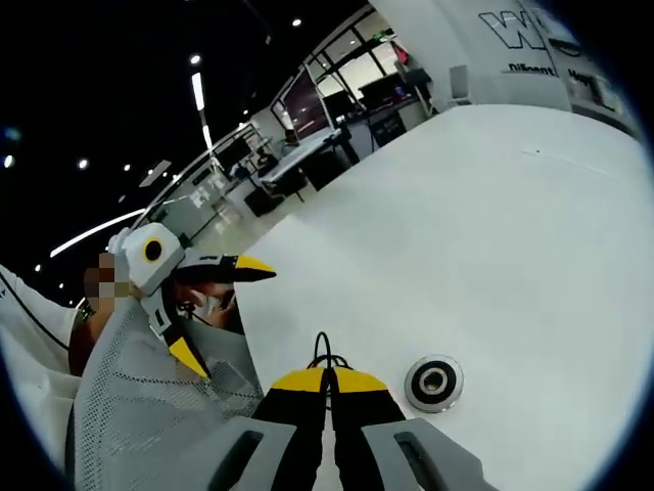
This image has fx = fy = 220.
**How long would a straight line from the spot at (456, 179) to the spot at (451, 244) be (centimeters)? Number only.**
16.0

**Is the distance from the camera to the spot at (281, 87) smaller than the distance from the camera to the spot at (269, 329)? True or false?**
false

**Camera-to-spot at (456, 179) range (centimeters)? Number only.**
29.4

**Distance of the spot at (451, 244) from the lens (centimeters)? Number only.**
21.3

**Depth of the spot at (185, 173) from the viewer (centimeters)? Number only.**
394.6

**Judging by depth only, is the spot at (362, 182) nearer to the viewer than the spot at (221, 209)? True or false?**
true

